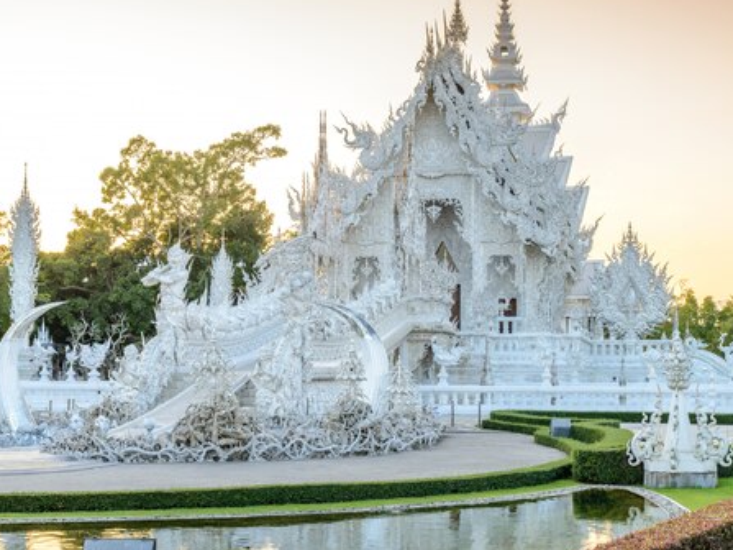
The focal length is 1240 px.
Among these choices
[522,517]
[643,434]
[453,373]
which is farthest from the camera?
[453,373]

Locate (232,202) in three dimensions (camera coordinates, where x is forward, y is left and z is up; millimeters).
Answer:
(53263, 5747, 3089)

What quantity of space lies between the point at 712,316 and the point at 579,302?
35.1m

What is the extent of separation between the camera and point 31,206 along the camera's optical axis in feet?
127

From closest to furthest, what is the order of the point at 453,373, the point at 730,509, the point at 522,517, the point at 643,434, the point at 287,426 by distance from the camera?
the point at 730,509
the point at 522,517
the point at 643,434
the point at 287,426
the point at 453,373

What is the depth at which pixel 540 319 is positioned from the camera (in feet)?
119

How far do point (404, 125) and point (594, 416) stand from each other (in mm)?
13221

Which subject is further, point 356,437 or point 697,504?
point 356,437

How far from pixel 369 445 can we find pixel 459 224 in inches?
728

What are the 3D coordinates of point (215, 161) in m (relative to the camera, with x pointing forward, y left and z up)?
(53.13, 6.43, 4.83)

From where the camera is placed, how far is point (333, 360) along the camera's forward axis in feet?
85.7

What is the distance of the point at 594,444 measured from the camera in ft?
58.3

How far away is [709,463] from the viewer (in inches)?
610

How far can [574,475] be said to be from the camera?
648 inches

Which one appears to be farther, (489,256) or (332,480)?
(489,256)

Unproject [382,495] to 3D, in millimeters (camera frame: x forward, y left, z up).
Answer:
(14526, -193, -2576)

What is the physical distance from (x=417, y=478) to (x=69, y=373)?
17.7 metres

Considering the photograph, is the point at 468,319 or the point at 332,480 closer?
the point at 332,480

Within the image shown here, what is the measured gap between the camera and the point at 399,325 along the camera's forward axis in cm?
3222

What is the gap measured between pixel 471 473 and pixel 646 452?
2.26m

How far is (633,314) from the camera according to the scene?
40.0m

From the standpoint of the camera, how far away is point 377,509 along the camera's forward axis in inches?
548

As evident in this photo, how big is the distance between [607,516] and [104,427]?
30.2 feet
